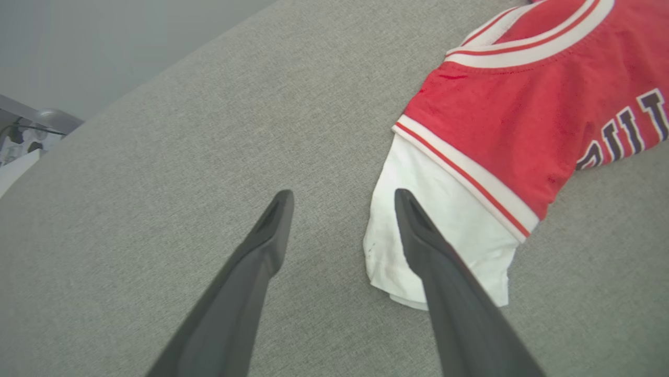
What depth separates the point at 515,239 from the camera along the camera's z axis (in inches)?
6.48

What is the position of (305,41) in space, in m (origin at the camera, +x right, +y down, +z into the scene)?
(-0.030, -0.140, 0.255)

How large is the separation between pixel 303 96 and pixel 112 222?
0.209m

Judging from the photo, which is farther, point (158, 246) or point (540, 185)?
point (158, 246)

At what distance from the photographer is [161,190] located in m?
0.226

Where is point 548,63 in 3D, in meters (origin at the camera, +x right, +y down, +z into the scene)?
(0.153, -0.084, 0.177)

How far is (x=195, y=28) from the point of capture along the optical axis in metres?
0.450

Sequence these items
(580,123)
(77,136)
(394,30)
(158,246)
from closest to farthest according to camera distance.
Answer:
(580,123) → (158,246) → (394,30) → (77,136)

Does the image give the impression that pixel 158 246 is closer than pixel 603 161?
No

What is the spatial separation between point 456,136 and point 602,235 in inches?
5.19

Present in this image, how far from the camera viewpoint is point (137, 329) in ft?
0.653

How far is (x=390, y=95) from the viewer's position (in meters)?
0.223

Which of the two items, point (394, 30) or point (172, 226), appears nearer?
point (172, 226)

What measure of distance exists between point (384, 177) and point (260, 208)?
104mm

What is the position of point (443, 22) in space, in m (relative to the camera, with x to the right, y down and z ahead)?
(0.103, -0.151, 0.240)

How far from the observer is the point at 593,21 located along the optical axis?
16.7 cm

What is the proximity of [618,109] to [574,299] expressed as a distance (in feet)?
0.450

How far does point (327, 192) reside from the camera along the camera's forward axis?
20.7 centimetres

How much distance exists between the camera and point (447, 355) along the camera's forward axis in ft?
0.197

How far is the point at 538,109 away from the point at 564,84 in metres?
0.025

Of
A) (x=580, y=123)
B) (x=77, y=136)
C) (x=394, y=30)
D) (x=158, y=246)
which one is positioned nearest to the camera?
(x=580, y=123)

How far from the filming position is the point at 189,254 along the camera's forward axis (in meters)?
0.208

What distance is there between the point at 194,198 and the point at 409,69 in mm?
221
